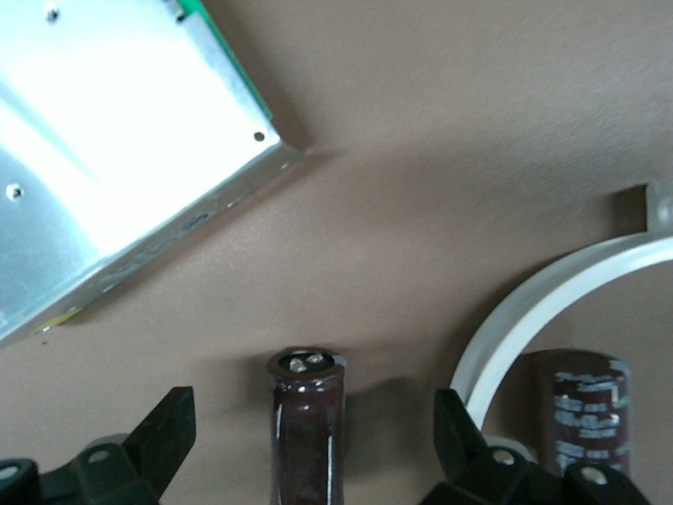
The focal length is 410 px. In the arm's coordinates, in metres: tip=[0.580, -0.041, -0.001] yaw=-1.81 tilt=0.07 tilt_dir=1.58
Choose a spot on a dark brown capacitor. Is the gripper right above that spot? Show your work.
Dark brown capacitor: at (307, 431)
Going straight down, the gripper lands at: (314, 411)
Gap right in the picture ~ 0.001 m
Gap up in the picture ~ 0.001 m
Picture right, in the arm's axes = (cos(yaw), sin(yaw)) = (cos(-1.81), sin(-1.81)) = (-0.237, -0.972)
Picture up, in the arm's axes = (-sin(yaw), cos(yaw)) = (0.972, -0.237)
Move = gap right * picture right + gap up * picture up = 0.001 * (-0.237, -0.972) + 0.001 * (0.972, -0.237) = (0.001, -0.001) m
Goal = tip + move = (0.580, -0.041) + (0.001, -0.001) = (0.581, -0.042) m
Length of the move = sqrt(0.001**2 + (-0.001)**2) = 0.001 m
Lined up (within 0.02 m)? 0.001 < 0.02, so yes
